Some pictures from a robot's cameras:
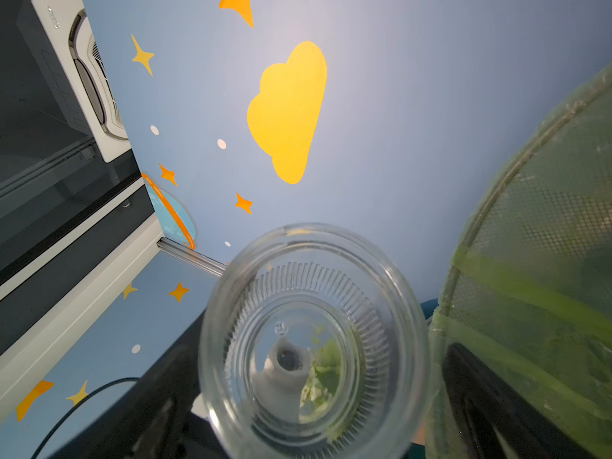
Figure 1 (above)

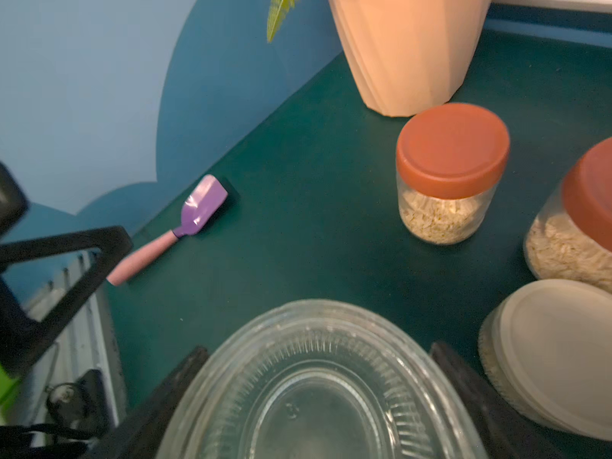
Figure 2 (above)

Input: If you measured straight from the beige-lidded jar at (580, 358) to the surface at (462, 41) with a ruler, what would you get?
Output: Measured point to point, the beige-lidded jar at (580, 358) and the surface at (462, 41) are 0.278 m apart.
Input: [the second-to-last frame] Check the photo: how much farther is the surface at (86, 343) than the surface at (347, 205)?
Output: How much farther the surface at (86, 343) is than the surface at (347, 205) from the camera: 0.202 m.
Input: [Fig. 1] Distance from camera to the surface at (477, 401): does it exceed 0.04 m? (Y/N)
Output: Y
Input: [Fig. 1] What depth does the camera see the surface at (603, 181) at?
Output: Seen from the camera, the surface at (603, 181) lies at a depth of 0.173 m.
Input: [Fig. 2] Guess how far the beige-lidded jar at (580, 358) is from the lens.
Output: The image puts the beige-lidded jar at (580, 358) at a depth of 0.152 m.
